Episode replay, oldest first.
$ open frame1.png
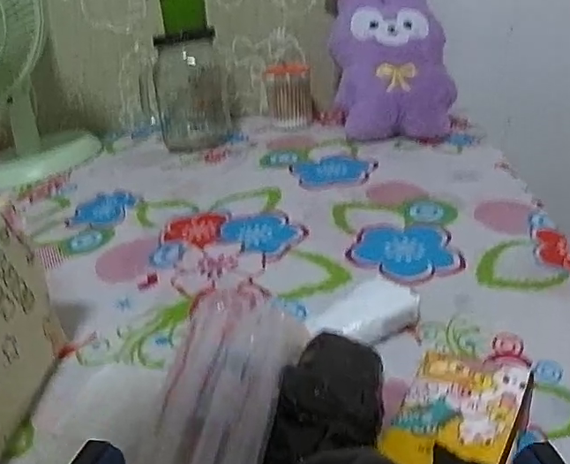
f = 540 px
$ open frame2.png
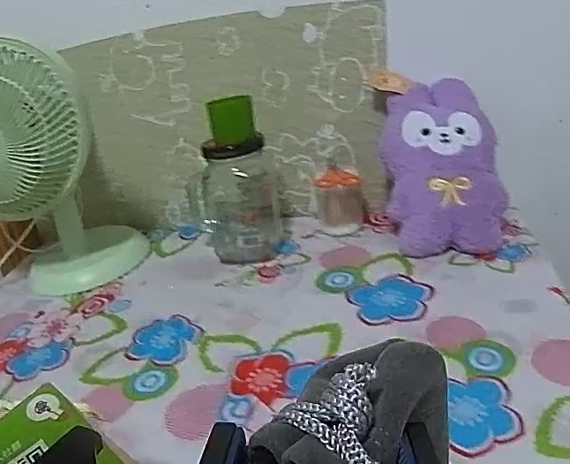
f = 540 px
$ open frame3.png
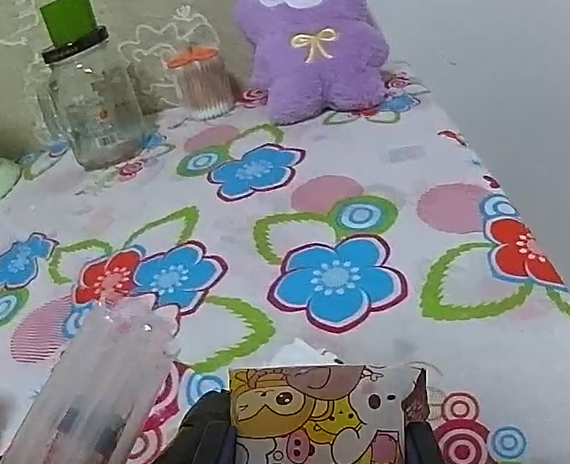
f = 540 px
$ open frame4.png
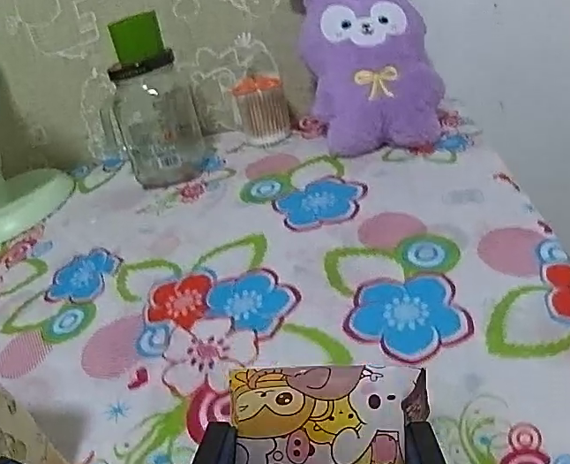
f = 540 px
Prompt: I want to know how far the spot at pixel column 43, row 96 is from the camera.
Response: 683 mm

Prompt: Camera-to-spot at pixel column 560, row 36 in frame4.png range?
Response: 621 mm

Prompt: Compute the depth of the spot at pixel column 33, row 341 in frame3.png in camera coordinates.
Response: 340 mm

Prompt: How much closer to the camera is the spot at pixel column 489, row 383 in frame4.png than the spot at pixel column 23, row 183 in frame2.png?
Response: 273 mm

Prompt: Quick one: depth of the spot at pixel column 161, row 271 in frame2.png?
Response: 653 mm

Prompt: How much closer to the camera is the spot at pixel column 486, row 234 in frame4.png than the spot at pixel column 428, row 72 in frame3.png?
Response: 271 mm

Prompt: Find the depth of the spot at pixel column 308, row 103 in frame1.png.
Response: 675 mm

